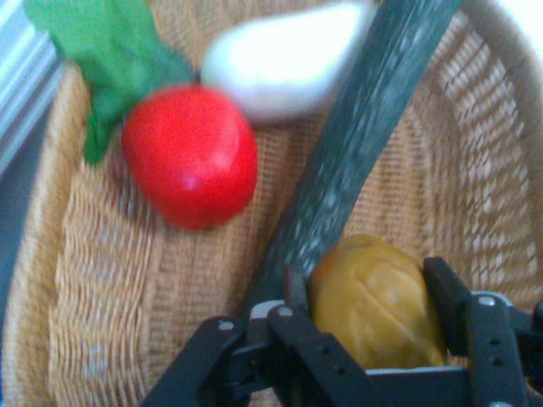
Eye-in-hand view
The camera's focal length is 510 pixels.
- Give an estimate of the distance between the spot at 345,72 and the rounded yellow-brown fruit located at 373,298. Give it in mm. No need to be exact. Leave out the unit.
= 176
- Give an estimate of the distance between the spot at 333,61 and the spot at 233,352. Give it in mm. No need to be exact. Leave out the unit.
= 210
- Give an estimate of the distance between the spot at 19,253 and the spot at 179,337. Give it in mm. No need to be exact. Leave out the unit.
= 98
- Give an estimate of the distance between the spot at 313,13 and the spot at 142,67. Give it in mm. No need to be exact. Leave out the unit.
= 106
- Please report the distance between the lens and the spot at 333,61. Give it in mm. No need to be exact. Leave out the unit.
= 294
